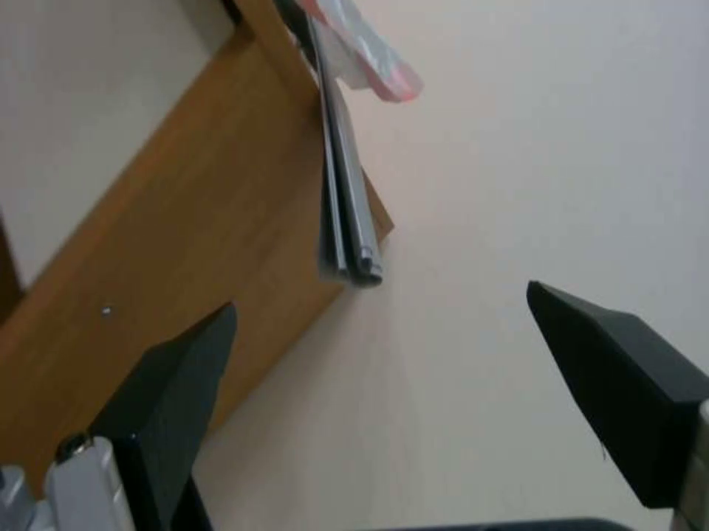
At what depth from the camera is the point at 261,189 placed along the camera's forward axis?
0.237 m

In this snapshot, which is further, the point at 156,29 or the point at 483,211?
the point at 483,211

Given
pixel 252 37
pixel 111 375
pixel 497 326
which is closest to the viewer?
pixel 252 37

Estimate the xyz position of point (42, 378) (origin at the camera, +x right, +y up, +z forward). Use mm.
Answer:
(-191, -51, 216)

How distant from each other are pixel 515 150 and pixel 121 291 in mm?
419

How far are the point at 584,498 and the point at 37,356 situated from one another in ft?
1.569

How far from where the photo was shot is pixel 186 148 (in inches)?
7.05

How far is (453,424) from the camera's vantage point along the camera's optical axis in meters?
0.418

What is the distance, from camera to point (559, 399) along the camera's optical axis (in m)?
0.391

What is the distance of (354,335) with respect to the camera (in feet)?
1.518

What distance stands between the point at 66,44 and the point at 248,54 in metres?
0.107

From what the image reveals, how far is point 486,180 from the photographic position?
440mm

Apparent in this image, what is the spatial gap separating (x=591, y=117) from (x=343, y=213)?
0.371 m

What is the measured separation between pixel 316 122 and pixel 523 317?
30.6cm

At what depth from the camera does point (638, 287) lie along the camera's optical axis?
38.3 cm

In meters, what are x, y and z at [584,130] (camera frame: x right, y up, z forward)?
(0.268, 0.119, 0.416)

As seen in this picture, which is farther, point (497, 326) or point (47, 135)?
point (497, 326)

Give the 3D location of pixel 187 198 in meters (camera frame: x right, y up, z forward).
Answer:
(-0.094, 0.029, 0.200)

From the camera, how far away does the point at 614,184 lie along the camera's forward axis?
1.315 feet

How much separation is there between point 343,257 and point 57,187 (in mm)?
149

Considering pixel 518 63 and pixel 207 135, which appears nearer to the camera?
pixel 207 135

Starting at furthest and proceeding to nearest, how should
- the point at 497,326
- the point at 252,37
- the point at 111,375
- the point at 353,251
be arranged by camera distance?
1. the point at 497,326
2. the point at 111,375
3. the point at 353,251
4. the point at 252,37

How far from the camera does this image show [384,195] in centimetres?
47.4
